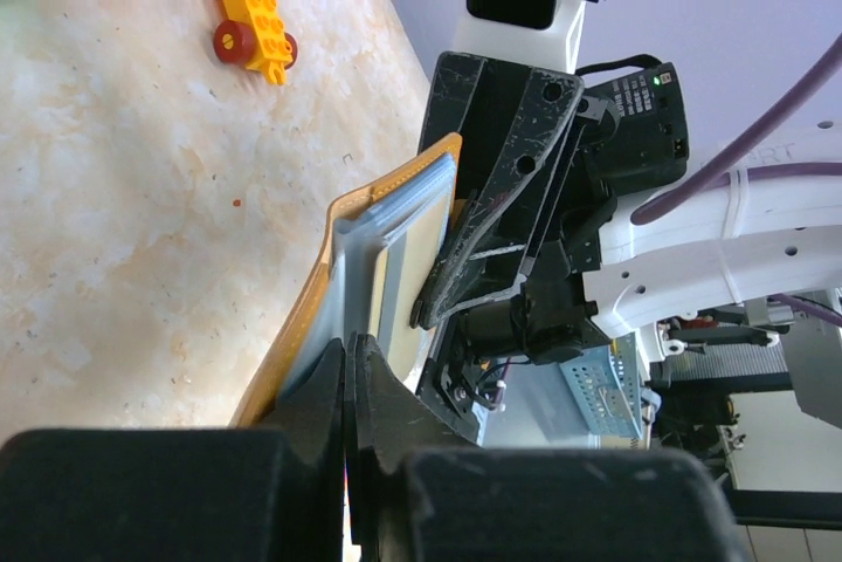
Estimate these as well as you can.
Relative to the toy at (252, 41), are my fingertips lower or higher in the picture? lower
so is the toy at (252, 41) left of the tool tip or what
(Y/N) Y
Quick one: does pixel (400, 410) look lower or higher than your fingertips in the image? lower
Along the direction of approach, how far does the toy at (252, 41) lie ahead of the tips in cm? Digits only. 25.8
